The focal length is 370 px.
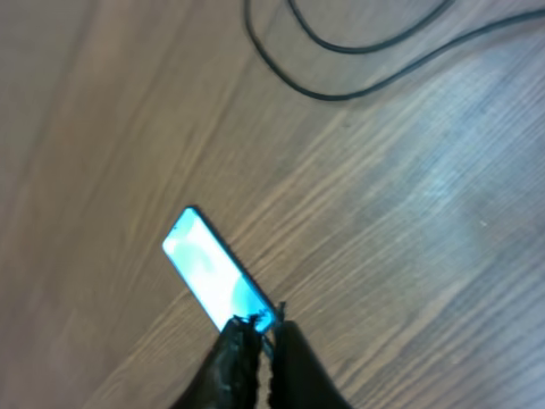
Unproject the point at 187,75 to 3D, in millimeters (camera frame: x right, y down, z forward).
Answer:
(-94, -143, 408)

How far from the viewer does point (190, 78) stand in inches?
15.98

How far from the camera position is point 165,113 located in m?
0.432

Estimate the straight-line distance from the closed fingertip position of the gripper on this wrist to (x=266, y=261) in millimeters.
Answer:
279

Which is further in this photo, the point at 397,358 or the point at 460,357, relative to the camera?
the point at 397,358

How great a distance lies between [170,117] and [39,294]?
0.448 m

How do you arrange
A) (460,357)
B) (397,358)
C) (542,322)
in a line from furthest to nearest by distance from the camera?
(397,358) → (460,357) → (542,322)

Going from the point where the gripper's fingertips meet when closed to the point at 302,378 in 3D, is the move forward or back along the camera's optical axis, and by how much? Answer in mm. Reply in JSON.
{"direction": "back", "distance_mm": 31}

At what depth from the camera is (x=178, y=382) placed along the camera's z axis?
0.461m

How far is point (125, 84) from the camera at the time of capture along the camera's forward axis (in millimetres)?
468

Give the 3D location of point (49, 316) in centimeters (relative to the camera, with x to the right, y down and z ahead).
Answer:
(-38.5, 19.3, 62.9)

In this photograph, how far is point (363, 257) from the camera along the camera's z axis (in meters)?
0.317

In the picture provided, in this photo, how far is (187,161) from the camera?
419 mm

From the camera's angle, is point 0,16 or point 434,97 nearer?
point 434,97

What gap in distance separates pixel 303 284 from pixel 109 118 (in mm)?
343

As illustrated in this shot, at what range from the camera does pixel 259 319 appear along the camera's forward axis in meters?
0.375

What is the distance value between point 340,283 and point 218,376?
0.915 feet

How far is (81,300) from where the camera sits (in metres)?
0.570

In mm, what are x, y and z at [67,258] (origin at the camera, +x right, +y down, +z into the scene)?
(-325, 86, 580)

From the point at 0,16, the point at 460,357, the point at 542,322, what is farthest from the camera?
the point at 0,16

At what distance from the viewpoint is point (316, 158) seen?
0.333 m

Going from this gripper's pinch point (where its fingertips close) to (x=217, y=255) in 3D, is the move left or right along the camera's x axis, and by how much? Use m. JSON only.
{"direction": "left", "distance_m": 0.059}

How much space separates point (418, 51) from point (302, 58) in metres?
0.100

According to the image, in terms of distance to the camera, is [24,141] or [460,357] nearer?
[460,357]

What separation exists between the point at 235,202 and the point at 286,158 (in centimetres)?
7.7

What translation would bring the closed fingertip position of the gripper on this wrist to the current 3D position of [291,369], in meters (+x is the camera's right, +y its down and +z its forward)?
(0.004, -0.004, -0.027)

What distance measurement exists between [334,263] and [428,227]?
0.087 m
